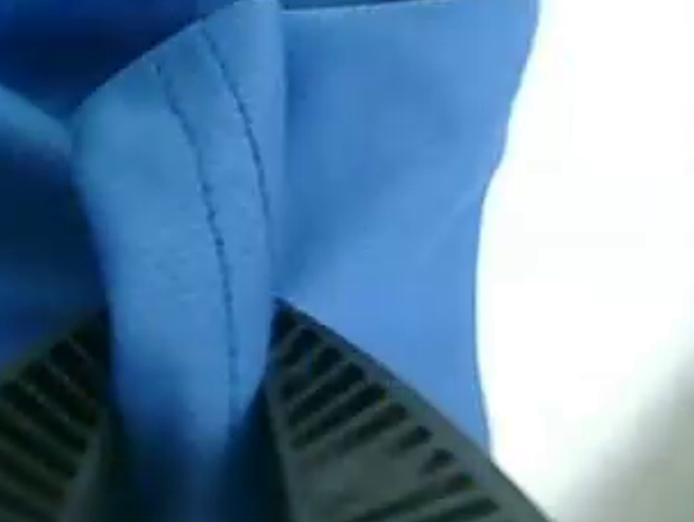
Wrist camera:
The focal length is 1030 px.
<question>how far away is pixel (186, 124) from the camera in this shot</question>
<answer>About 11.2 centimeters.</answer>
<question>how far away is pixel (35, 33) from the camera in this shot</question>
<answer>About 14.4 centimeters.</answer>
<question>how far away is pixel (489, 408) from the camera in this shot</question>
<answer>About 18.1 centimeters.</answer>
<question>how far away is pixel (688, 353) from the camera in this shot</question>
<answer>About 18.5 centimeters.</answer>
